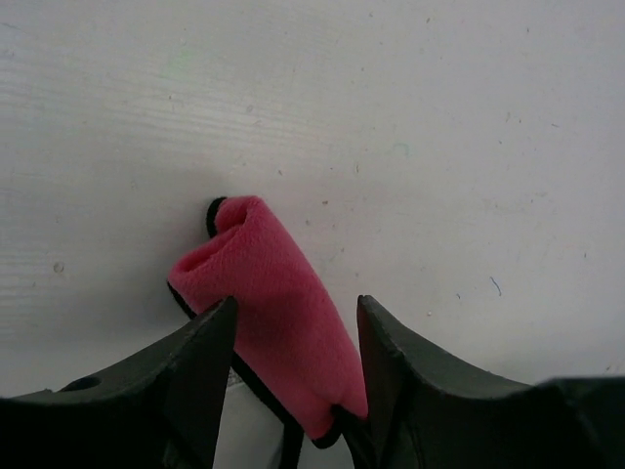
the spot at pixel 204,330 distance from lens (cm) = 10.5
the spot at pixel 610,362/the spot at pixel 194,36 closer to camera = spot at pixel 194,36
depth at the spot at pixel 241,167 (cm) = 19.5
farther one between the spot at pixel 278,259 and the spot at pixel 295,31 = spot at pixel 295,31
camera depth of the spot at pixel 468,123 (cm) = 26.8
